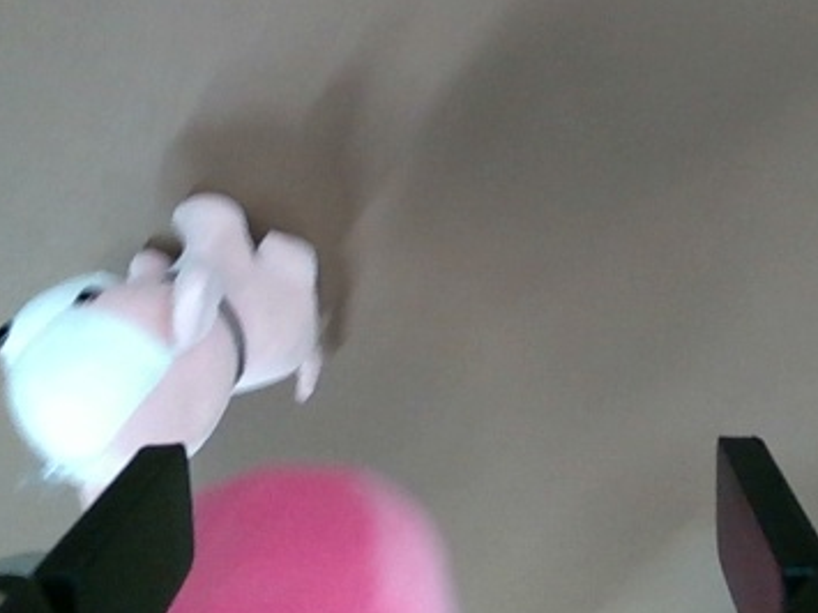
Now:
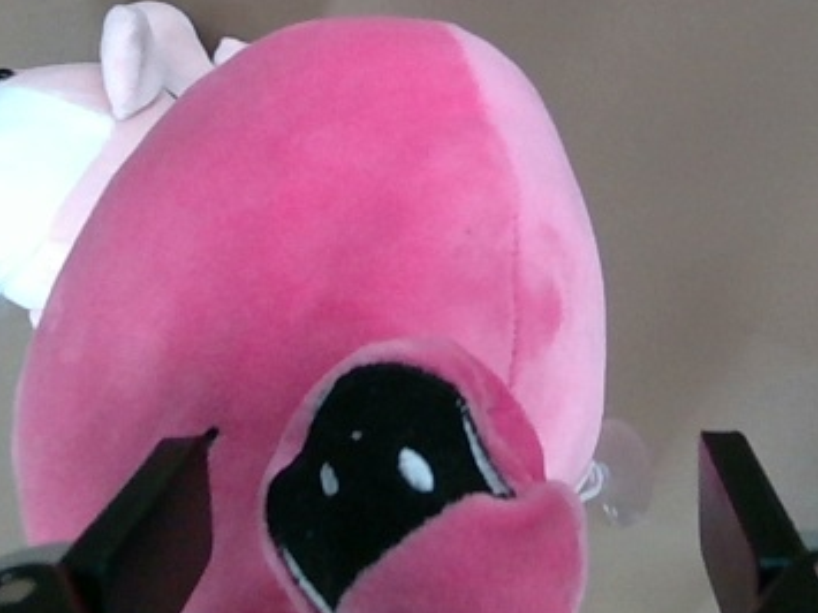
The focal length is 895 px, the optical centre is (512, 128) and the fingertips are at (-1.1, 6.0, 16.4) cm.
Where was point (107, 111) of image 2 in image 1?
[170, 347]
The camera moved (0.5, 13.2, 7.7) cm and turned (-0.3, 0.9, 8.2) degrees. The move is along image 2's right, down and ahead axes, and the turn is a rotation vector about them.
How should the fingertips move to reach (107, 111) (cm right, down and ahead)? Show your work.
In image 1: (170, 347)
Lens distortion: small
Without the rotation = (170, 347) rotated by (0.3, -0.9, -8.2) degrees = (189, 391)
Disparity in y = 391 - 111 = 280 px
Pixels from centre = 391 - 128 = 263 px
Depth = (focal length · move down - pixels from centre · move ahead) / disparity = (895 · 13.2 - 263 · 7.7) / 280 = (11814 - 2025.1) / 280 = 9788.9 / 280 = 35.0 cm
Right of the camera = (x - centre x) · depth / focal length = (107 - 512) · 35.0 / 895 = -15.8 cm
Down from the camera = (y - centre y) · depth / focal length = (111 - 128) · 35.0 / 895 = -0.7 cm
Offset = (right, down, depth) - fingertips = (-15.8, -0.7, 35.0) - (-1.1, 6.0, 16.4) = (-14.7, -6.7, 18.6) cm
Between the fingers? no
